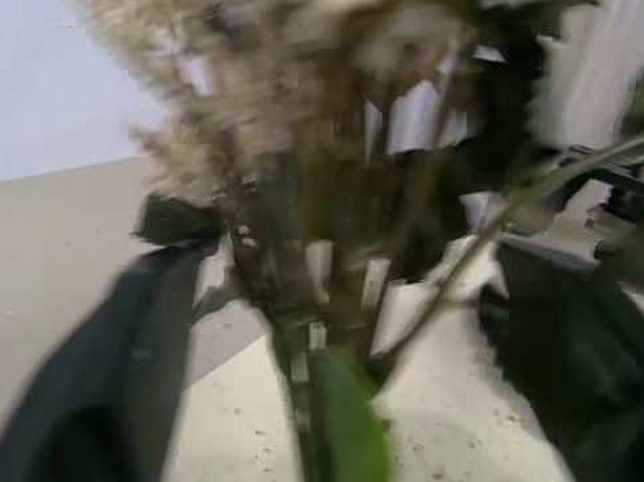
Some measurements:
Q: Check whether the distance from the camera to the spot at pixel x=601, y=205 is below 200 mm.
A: no
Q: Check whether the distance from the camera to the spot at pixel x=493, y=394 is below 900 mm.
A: yes
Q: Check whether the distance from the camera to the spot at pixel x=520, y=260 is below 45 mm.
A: no
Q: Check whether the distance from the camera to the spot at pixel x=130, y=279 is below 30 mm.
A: no
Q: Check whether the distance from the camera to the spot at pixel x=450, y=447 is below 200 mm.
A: no
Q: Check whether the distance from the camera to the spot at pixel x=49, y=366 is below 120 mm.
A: yes
